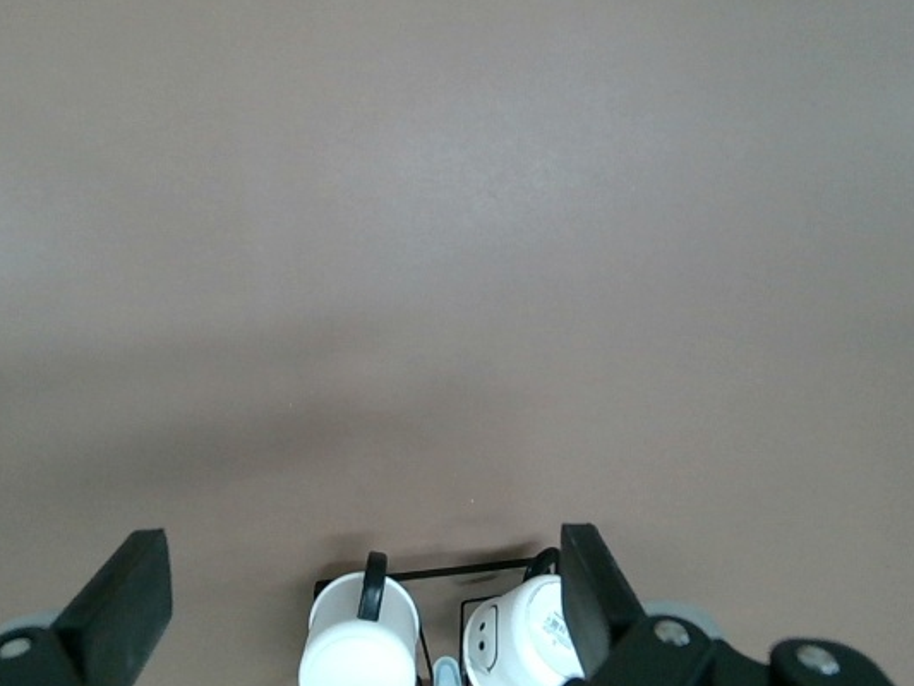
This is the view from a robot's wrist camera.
**Question:** Estimate the vertical offset, in the gripper frame, from the end-effector axis to the cup at (362, 623).
**Answer:** Shift 8.5 in down to line up.

**Question:** What's the depth to the cup at (362, 623)?
**Answer:** 19.0 in, roughly.

**Question:** which way to nudge the arm for the cup at (362, 623), left or right
**Answer:** I'd say left.

